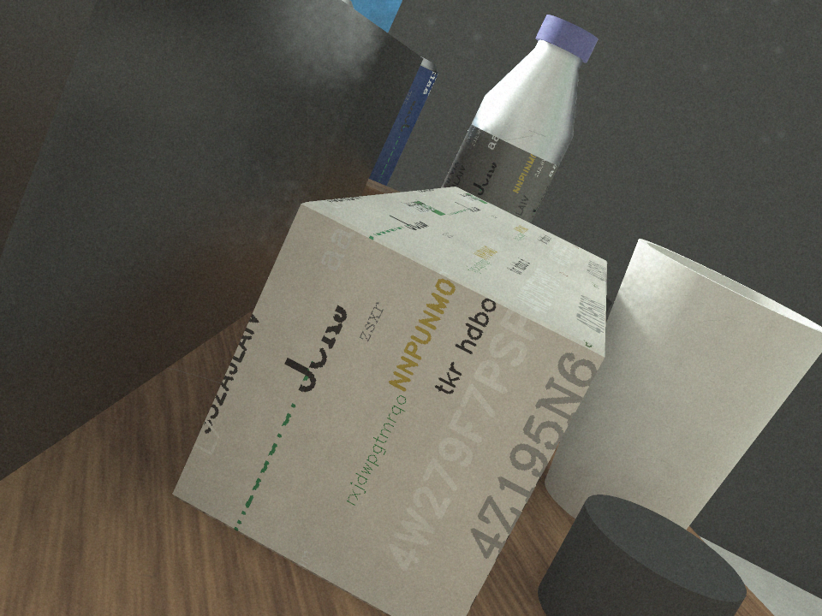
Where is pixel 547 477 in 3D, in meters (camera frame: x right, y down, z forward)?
(0.049, 0.061, 0.348)

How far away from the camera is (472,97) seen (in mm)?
2731

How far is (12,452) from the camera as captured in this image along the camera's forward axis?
199 mm

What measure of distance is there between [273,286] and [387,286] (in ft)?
0.083

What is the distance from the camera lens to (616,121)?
8.761ft

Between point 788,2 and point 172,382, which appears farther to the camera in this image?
point 788,2

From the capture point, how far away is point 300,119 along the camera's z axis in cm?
31.1

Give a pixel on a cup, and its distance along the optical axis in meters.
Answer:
[679, 387], 0.308 meters

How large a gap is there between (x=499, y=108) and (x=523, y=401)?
1.056 ft

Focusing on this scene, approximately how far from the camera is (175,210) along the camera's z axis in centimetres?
22.8

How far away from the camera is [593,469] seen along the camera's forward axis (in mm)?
326

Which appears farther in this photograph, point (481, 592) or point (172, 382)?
point (172, 382)

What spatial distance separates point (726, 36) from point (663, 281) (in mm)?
2504

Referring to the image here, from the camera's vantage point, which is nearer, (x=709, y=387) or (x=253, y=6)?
(x=253, y=6)

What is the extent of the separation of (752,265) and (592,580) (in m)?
2.581

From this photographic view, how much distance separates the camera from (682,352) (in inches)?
12.05

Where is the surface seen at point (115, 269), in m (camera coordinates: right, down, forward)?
(-0.063, -0.008, 0.207)

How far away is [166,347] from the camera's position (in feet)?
0.924
